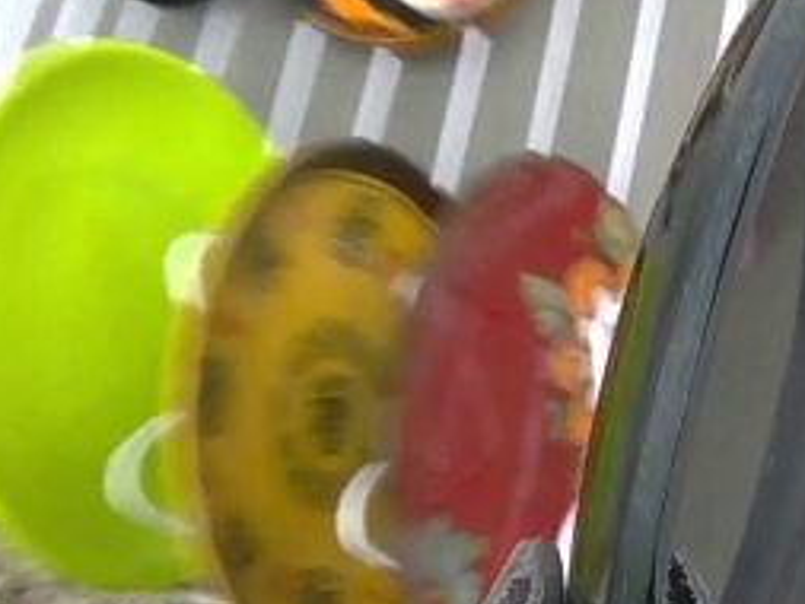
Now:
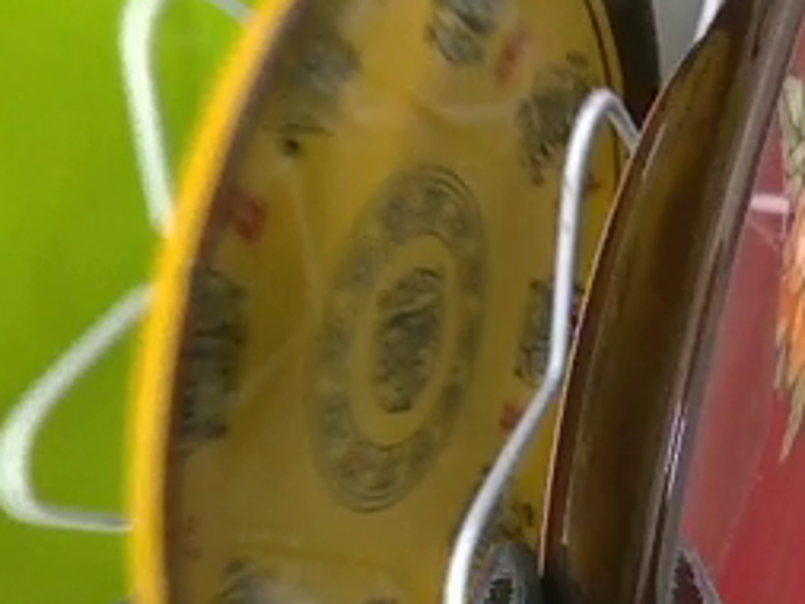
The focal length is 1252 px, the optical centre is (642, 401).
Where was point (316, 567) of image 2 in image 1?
[275, 507]
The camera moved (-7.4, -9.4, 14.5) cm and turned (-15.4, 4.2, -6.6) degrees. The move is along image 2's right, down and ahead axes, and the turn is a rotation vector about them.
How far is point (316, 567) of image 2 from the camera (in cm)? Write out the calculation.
Match in image 1: (275, 507)
Lens distortion: small
Corrected for the turn = (275, 507) rotated by (15.4, -4.2, 6.6) degrees = (174, 116)
Disparity in y = 116 - 567 = -451 px
Pixels from centre = 116 - 401 = -285 px
Depth = (focal length · move down - pixels from centre · move ahead) / disparity = (1252 · (-9.4) - (-285) · 14.5) / (-451) = (-11768.8 - (-4132.5)) / (-451) = -7636.3 / (-451) = 16.9 cm
